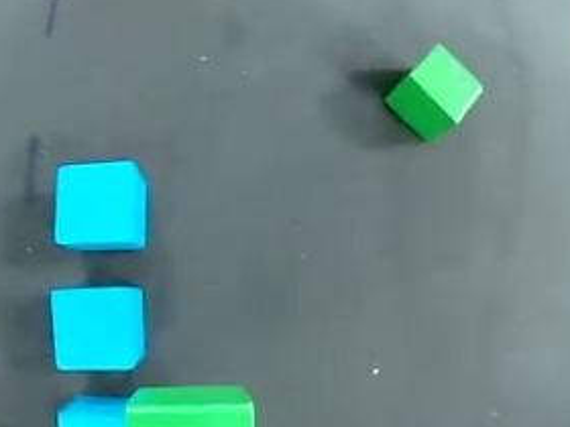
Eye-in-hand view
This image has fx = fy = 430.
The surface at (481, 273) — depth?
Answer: About 19.9 centimetres.
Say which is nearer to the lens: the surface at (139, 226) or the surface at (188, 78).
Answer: The surface at (139, 226).
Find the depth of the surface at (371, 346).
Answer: About 18.2 centimetres.
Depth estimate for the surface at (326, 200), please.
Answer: About 19.0 centimetres.
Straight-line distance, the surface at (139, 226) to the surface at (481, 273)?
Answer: About 16.3 centimetres.
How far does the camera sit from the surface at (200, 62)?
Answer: About 19.3 centimetres.
